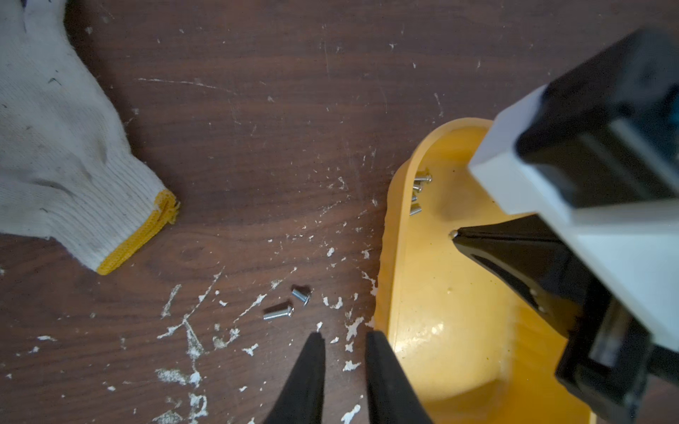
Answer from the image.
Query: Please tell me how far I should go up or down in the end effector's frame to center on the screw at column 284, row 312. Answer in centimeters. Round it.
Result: 7 centimeters down
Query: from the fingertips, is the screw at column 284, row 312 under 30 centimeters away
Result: Yep
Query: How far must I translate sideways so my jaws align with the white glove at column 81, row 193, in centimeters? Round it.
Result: 18 centimeters to the left
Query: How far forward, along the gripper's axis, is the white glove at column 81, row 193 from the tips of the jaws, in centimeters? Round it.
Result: 9 centimeters
